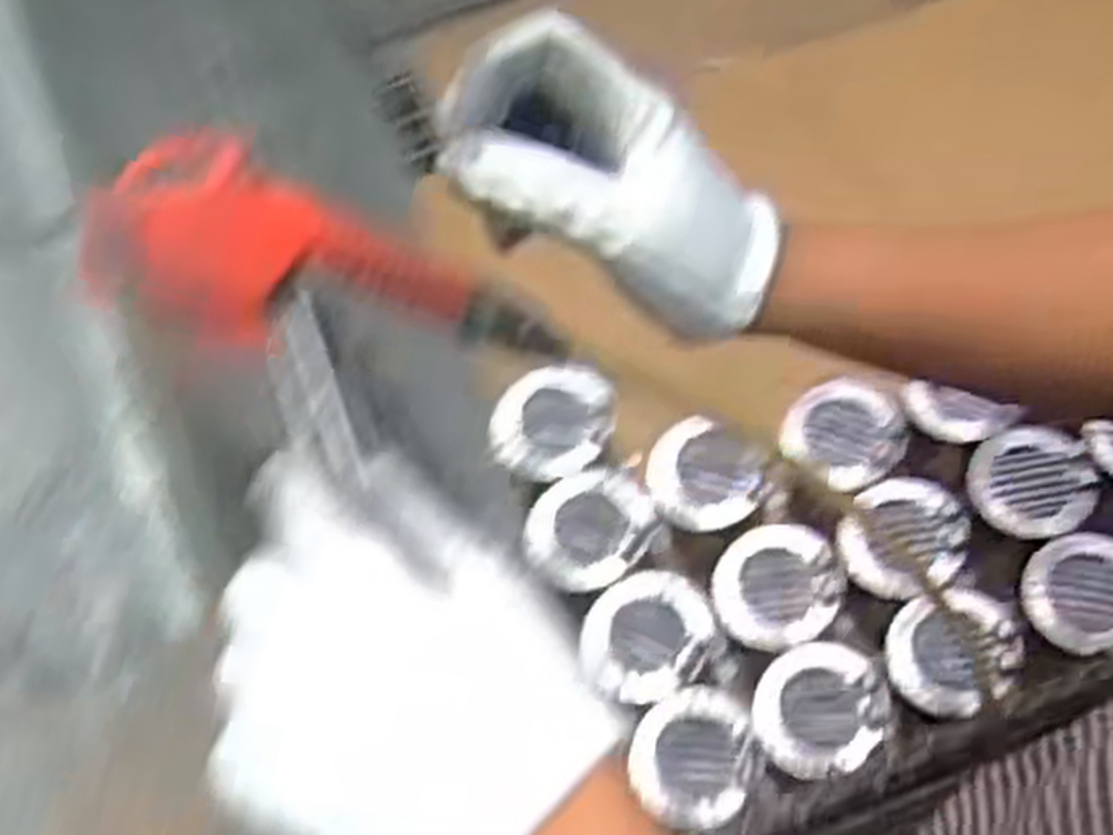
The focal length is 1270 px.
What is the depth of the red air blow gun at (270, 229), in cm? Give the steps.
Opposite edges: (166, 137), (567, 357)
Physical span ≈ 15.9 cm
Span in pixels = √((567 - 166)² + (357 - 137)²) = 457 px
Depth = focal length · physical span / span in pixels = 1270 · 15.9 / 457 = 44.2 cm
